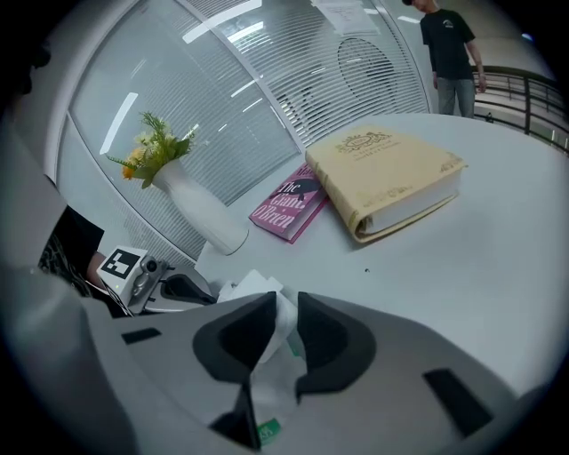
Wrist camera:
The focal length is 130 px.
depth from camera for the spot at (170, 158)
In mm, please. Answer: The spot at (170, 158) sits about 190 millimetres away.
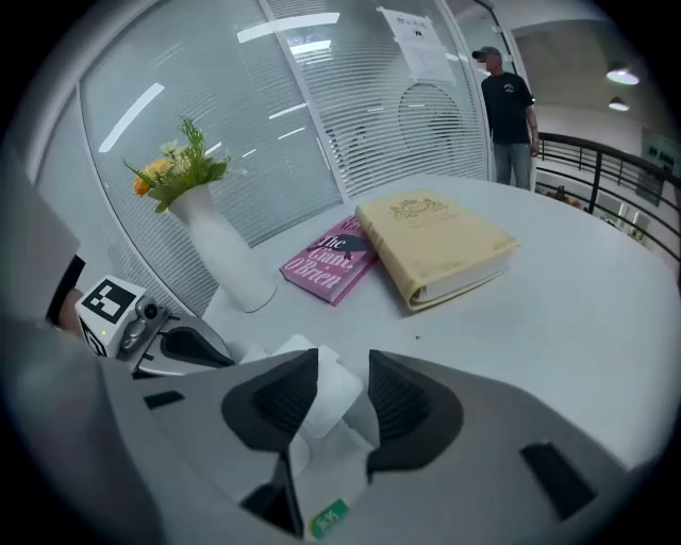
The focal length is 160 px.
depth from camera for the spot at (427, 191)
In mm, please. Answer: The spot at (427, 191) sits about 274 millimetres away.
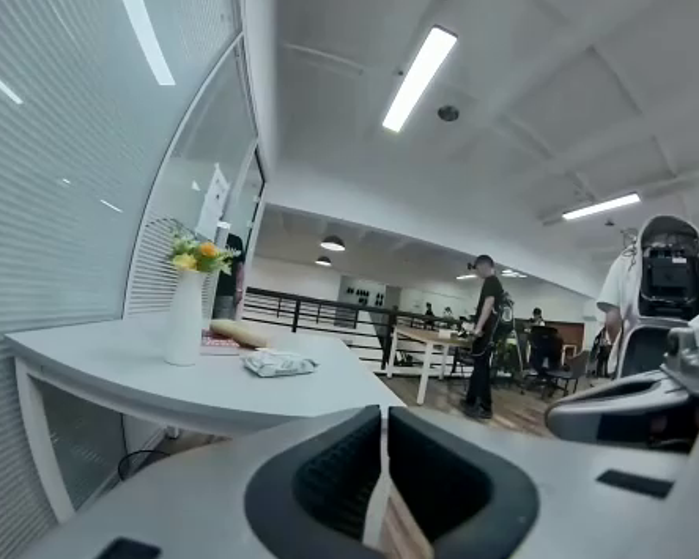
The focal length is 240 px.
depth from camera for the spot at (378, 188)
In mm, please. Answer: The spot at (378, 188) sits about 3432 millimetres away.
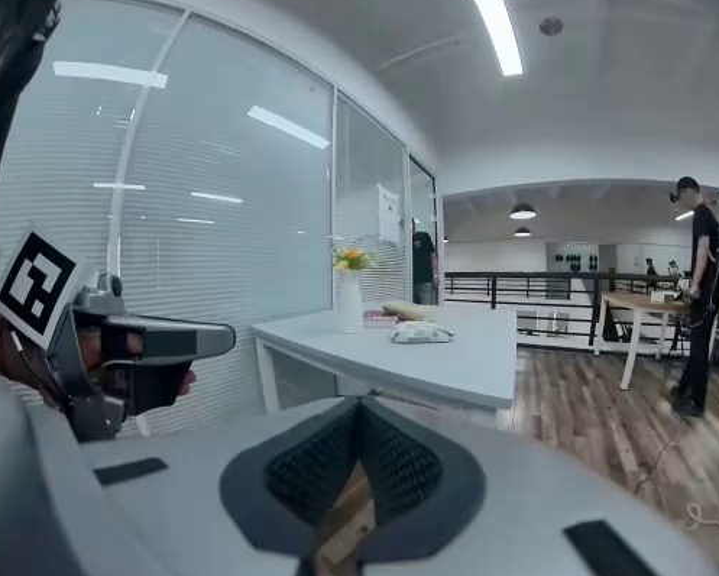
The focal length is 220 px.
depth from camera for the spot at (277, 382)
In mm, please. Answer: The spot at (277, 382) sits about 1028 millimetres away.
